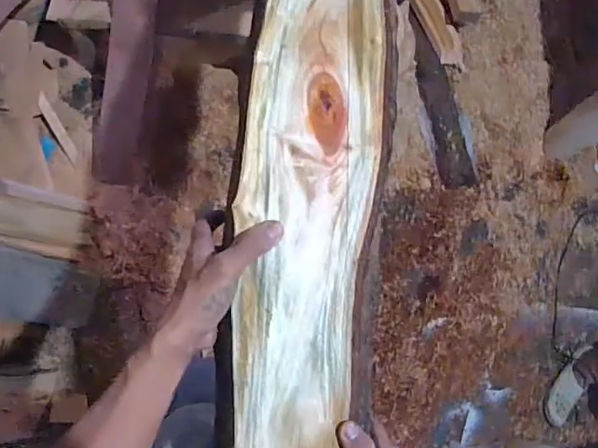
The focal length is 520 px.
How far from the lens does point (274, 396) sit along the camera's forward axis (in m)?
0.46

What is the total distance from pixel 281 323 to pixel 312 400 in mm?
80

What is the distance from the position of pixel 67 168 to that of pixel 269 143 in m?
1.09

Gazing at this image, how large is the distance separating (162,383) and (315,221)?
0.673 ft

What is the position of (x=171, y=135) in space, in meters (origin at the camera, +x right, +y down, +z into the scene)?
(-0.379, -0.266, 1.491)

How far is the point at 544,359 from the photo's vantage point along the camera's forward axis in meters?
1.57

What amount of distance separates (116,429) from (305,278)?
0.22 metres

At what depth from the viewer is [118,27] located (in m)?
1.17

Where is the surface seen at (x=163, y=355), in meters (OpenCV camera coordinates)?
(-0.115, 0.116, 0.427)

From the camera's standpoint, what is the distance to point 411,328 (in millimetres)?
1521

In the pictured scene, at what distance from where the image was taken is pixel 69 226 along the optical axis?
4.342 feet

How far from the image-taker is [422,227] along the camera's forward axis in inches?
61.53

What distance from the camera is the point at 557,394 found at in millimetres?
1522

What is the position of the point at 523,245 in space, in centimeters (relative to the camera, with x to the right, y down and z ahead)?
(76.4, 7.6, 162.7)

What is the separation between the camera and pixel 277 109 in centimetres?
50.0

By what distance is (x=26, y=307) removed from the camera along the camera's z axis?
1.04 m
